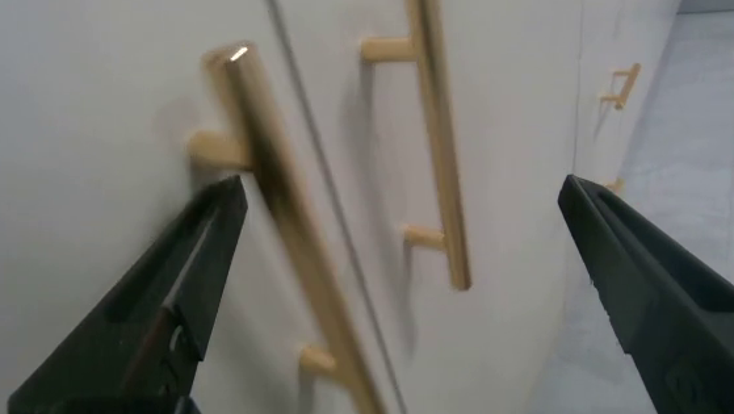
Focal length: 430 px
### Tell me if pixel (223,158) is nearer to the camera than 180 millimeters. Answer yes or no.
yes

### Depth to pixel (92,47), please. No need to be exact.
90 millimeters, roughly.

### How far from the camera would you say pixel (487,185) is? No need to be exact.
Somewhere near 300 millimeters.

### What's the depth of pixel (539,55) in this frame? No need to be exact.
Roughly 348 millimeters from the viewpoint.

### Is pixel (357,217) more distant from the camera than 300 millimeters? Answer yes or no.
no

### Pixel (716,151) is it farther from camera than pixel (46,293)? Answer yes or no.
yes

